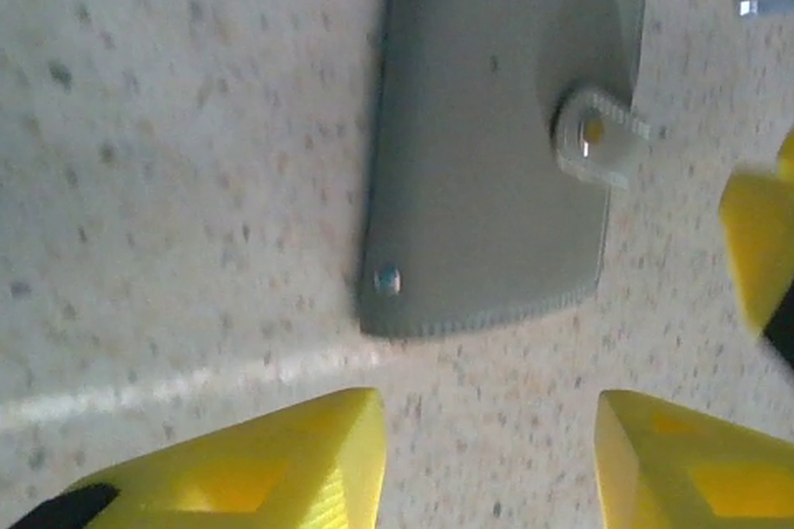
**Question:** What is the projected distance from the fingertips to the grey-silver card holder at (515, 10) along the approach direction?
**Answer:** around 9.1 cm

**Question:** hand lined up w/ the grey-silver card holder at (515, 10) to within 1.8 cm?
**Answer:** no

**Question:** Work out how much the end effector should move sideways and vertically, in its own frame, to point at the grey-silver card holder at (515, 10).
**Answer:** 0.6 cm to the right, then 3.9 cm up

